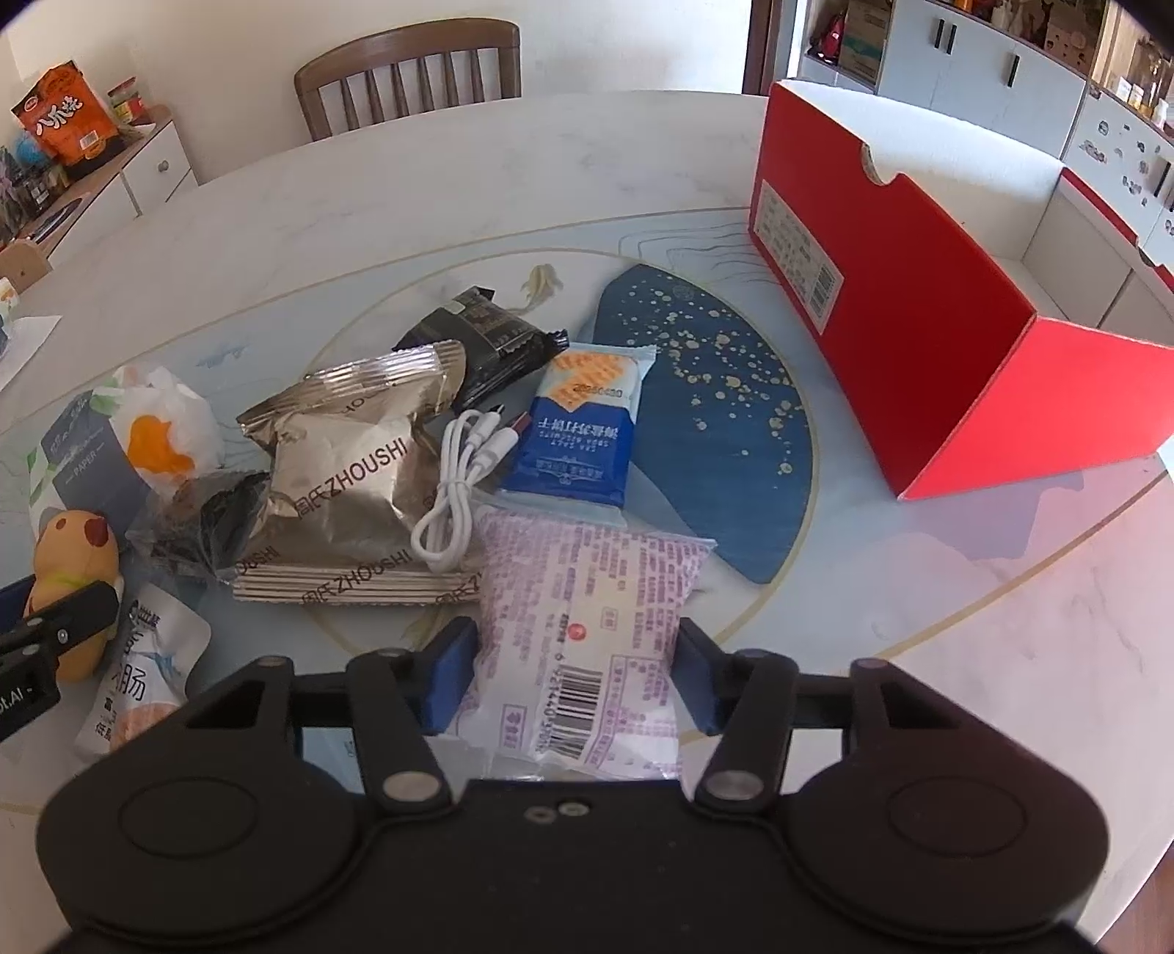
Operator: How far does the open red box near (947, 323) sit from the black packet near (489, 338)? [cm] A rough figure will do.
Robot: 18 cm
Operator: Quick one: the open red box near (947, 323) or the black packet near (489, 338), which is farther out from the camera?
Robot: The black packet
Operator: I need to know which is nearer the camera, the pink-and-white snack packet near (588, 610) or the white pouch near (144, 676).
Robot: The pink-and-white snack packet
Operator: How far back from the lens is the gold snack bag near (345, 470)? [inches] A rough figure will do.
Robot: 7 in
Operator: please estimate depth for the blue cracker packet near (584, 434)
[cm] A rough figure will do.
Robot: 21 cm
